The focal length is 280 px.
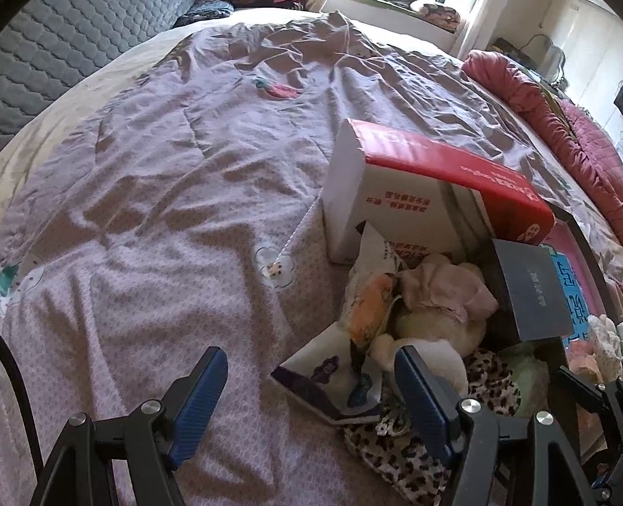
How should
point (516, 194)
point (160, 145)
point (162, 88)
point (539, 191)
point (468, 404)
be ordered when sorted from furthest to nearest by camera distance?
point (539, 191) → point (162, 88) → point (160, 145) → point (516, 194) → point (468, 404)

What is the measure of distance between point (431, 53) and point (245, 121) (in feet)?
2.540

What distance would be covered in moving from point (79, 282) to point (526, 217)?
307 mm

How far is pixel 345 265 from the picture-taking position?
0.606ft

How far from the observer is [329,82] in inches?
15.32

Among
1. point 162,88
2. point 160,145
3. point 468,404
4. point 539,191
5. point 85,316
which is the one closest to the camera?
point 468,404

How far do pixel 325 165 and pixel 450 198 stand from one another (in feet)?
0.443

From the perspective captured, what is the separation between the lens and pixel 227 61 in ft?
1.243

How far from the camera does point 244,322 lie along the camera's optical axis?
144 mm

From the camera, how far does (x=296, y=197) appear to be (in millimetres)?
214

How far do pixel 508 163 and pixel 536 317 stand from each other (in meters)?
0.322

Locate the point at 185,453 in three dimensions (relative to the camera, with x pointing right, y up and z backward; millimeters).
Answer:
(-37, -58, -60)

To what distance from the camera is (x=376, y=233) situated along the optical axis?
0.156 meters

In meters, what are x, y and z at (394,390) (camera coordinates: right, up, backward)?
(0.041, -0.068, -0.121)

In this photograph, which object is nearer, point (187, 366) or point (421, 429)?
point (421, 429)

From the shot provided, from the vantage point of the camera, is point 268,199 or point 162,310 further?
point 268,199

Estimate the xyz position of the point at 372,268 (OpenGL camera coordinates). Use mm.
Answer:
(33, -8, -149)

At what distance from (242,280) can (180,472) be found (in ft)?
0.370

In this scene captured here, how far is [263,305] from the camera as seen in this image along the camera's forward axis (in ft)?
0.500

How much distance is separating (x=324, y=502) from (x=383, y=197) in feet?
0.536

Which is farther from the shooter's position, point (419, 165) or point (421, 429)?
point (419, 165)

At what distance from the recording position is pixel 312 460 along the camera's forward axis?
0.357 ft

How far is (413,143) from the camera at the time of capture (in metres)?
0.162
